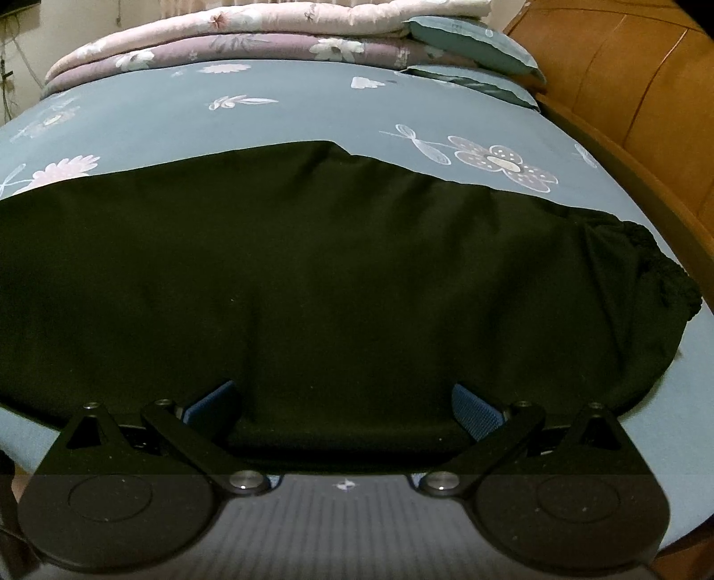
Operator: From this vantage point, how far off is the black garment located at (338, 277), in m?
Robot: Roughly 0.19 meters from the viewpoint.
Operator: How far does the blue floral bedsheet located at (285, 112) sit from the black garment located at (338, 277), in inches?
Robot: Best guess: 14 inches.
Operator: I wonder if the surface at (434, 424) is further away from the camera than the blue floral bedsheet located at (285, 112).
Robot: no
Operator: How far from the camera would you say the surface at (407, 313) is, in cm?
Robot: 17 centimeters or so.
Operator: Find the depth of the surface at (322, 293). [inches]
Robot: Close to 7 inches.
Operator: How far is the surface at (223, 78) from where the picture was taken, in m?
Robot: The surface at (223, 78) sits about 0.57 meters away.
